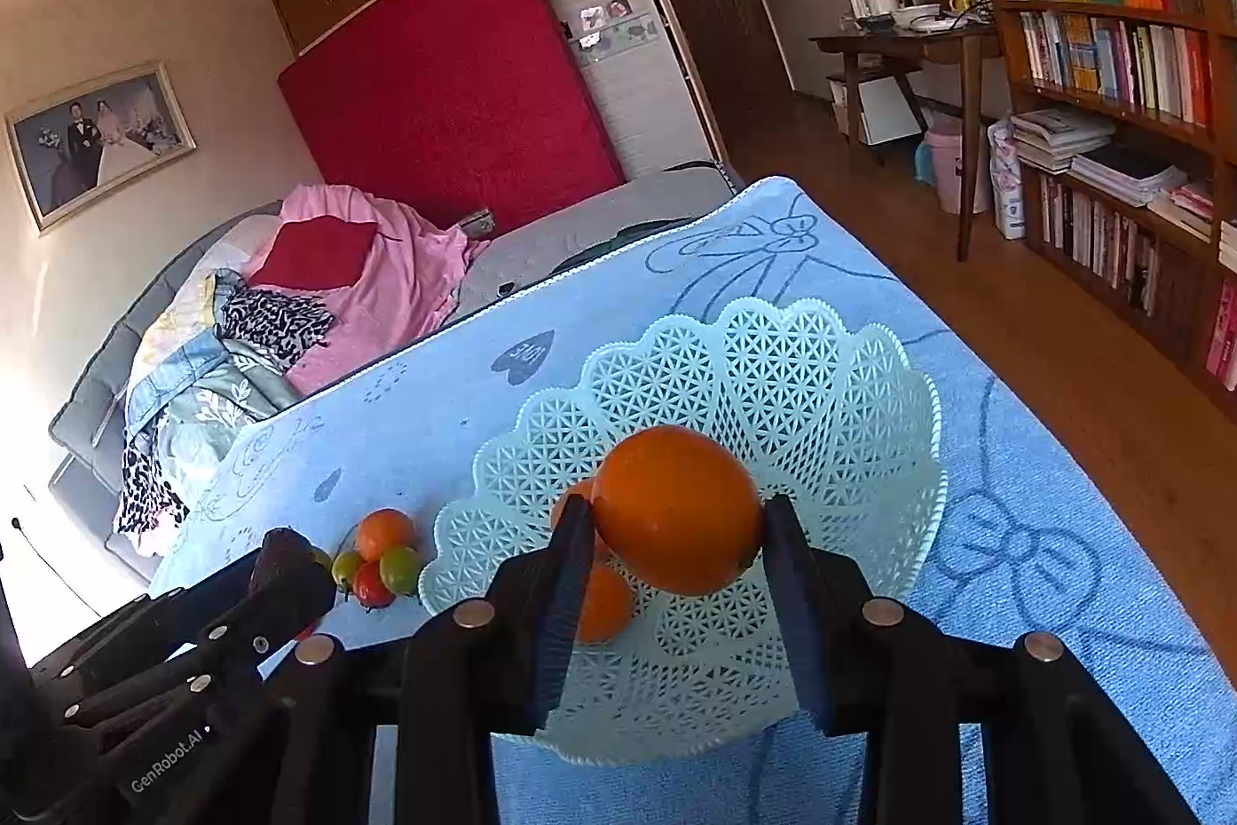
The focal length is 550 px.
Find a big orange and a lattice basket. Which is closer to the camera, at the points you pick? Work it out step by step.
Big orange: at (678, 508), depth ≈ 11.6 cm
Lattice basket: at (823, 361), depth ≈ 23.8 cm
Depths: 11.6 < 23.8
Closer: big orange
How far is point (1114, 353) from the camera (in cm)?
105.5
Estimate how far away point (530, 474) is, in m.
0.27
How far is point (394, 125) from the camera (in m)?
2.71
